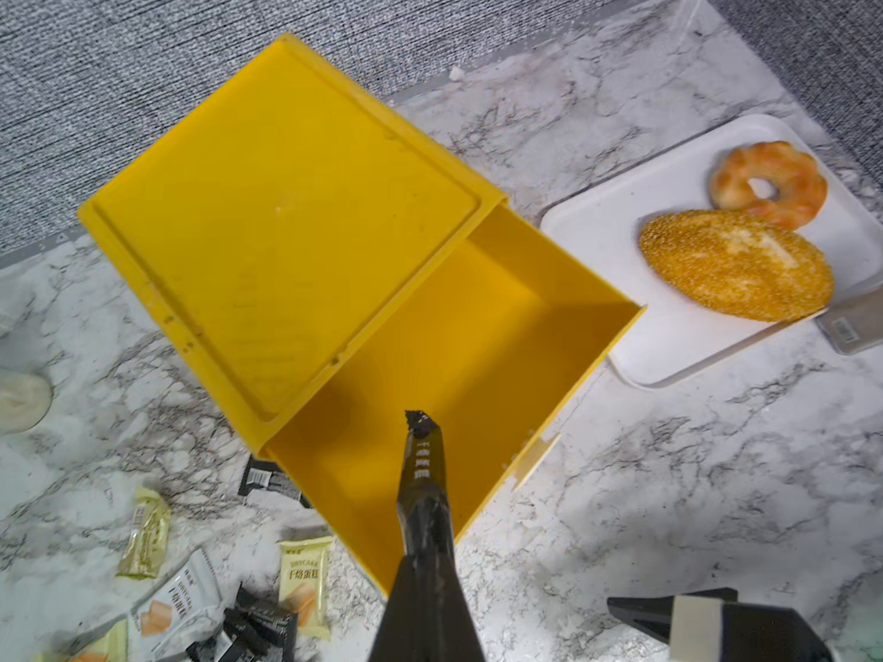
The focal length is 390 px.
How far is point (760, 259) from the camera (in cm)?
35.3
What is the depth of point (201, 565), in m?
0.386
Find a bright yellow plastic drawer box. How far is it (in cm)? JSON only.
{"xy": [342, 275], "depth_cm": 21.4}
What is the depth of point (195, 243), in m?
0.225
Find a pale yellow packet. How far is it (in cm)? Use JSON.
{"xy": [303, 555], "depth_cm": 37.2}
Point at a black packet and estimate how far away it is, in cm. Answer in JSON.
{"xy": [264, 474], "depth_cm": 39.0}
